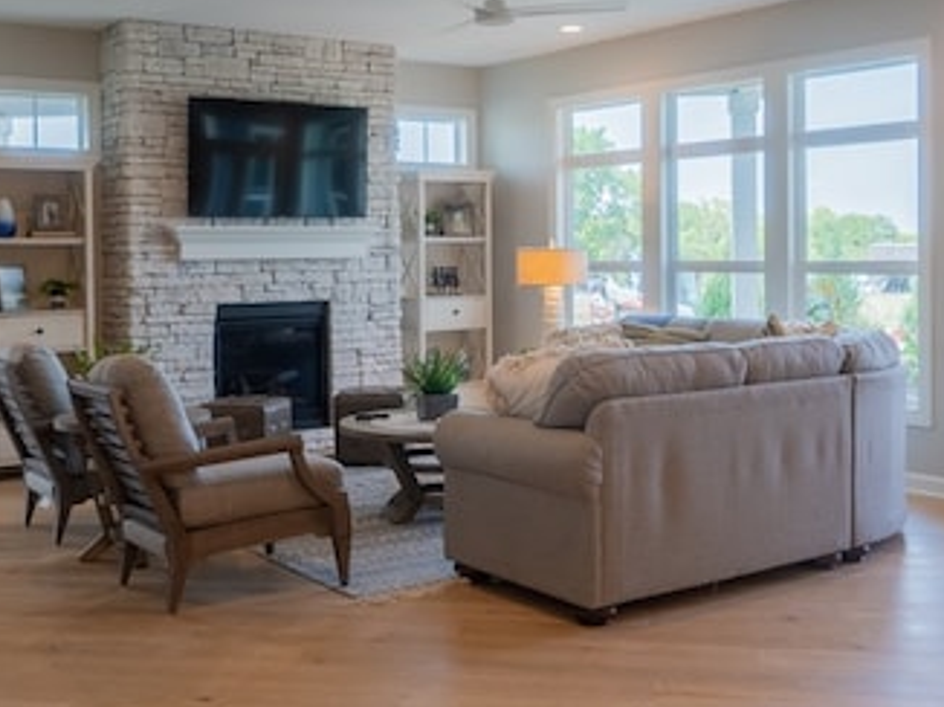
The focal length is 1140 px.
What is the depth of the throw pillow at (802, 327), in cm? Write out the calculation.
Opposite edges: (765, 325), (838, 327)
True size ≈ 36.2 cm
Size in pixels = √((838 - 765)² + (327 - 325)²) = 73 px
Depth = focal length · true size / size in pixels = 1140 · 36.2 / 73 = 565.3 cm
